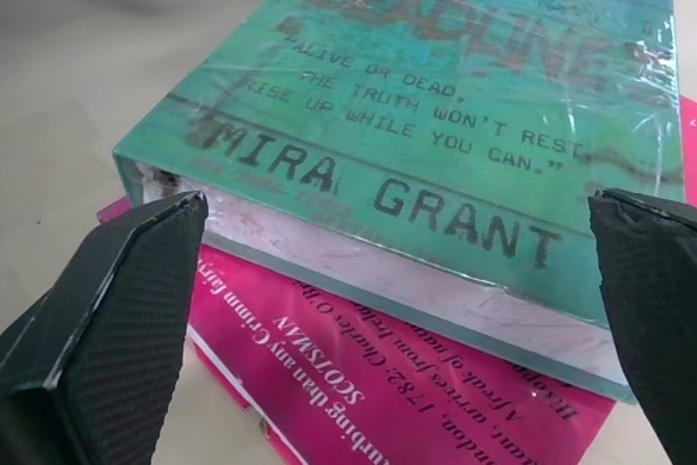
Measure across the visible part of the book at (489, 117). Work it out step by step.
Physical span ≈ 15.6 cm
Opposite edges: (241, 25), (682, 190)
Span in pixels = √((682 − 241)² + (190 − 25)²) = 471 px
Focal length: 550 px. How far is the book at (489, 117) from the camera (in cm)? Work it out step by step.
Distance = focal length × physical span / span in pixels = 550 × 15.6 / 471 = 18.2 cm
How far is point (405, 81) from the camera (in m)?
0.19
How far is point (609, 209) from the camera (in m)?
0.09
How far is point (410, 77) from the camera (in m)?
0.19
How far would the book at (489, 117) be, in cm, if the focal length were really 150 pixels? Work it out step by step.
Distance = focal length × physical span / span in pixels = 150 × 15.6 / 471 = 5.0 cm
